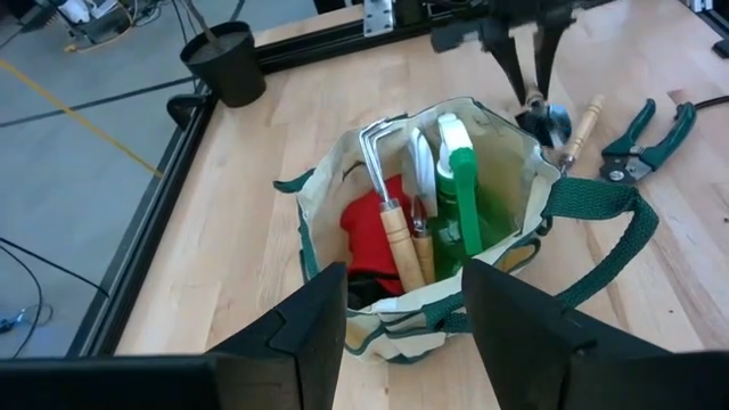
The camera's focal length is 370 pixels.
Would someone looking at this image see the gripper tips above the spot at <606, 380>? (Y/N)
Y

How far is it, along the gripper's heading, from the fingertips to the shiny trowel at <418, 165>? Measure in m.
0.19

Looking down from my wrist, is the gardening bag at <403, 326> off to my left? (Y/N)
N

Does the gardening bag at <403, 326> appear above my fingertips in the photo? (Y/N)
N

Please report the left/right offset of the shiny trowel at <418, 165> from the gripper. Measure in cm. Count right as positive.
3

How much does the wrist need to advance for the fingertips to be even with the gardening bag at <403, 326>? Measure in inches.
3

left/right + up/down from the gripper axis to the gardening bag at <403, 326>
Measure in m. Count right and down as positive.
(0.01, 0.08)

